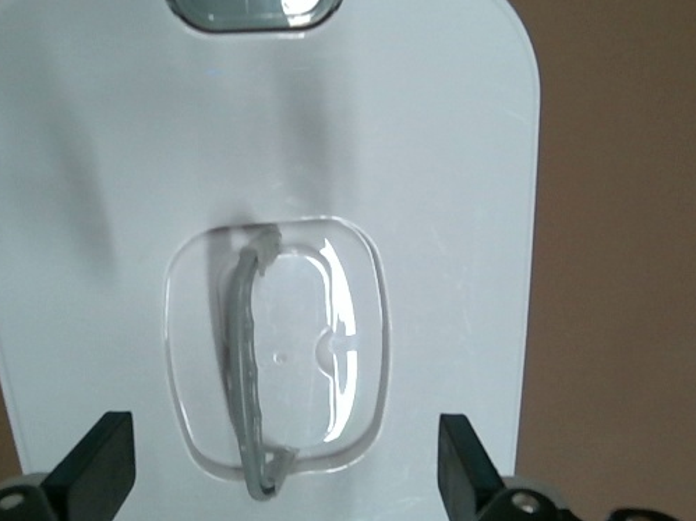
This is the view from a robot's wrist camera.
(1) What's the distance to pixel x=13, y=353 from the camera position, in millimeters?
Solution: 216 mm
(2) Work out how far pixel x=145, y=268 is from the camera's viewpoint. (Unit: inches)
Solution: 8.5 in
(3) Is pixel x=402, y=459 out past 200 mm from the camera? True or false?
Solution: True
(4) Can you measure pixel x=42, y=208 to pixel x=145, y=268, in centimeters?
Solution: 4.5 cm
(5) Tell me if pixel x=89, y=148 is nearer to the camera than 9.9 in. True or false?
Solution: True
